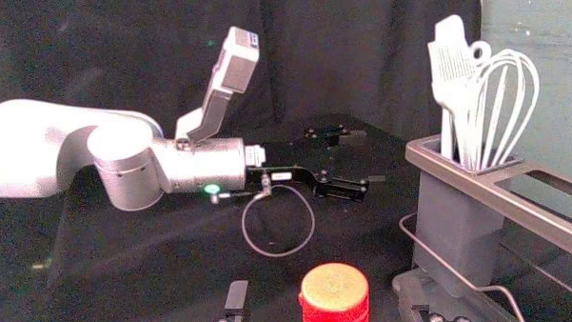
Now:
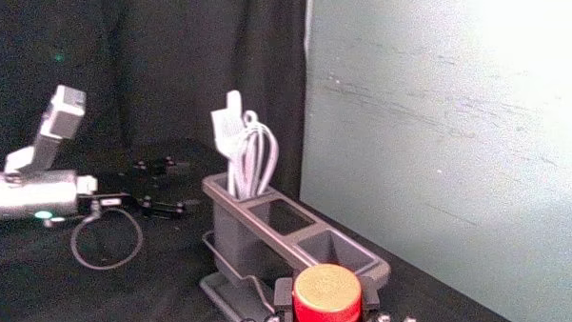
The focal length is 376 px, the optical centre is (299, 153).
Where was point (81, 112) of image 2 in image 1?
[255, 58]
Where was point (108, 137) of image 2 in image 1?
[260, 114]
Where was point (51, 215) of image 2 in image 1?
[219, 190]
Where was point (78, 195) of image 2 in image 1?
[247, 167]
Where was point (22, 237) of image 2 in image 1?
[189, 214]
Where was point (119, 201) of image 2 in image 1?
[290, 175]
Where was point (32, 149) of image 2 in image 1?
[201, 110]
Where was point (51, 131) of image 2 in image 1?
[222, 84]
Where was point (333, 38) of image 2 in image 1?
out of view
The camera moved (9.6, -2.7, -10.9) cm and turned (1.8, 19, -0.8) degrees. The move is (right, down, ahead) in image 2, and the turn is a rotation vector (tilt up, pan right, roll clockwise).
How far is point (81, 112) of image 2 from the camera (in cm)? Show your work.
Match in image 1: (255, 58)
Lens distortion: small
With the camera's turn undone = (255, 58) rotated by (-1.8, -19, 0.8) degrees = (121, 60)
Disparity in y = 60 - 112 = -52 px
Pixels from centre = 60 - 153 = -93 px
Depth = (focal length * move down - pixels from centre * move ahead) / disparity = (376 * (-2.7) - (-93) * (-10.9)) / (-52) = (-1015.2 - 1013.7) / (-52) = -2028.9 / (-52) = 39.0 cm
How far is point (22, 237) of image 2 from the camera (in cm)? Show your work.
Match in image 1: (189, 214)
Lens distortion: small
With the camera's turn undone = (189, 214) rotated by (-1.8, -19, 0.8) degrees = (30, 235)
Disparity in x = 30 - 22 = 8 px, too small to triangulate
Estimated depth ≈ 55.8 cm
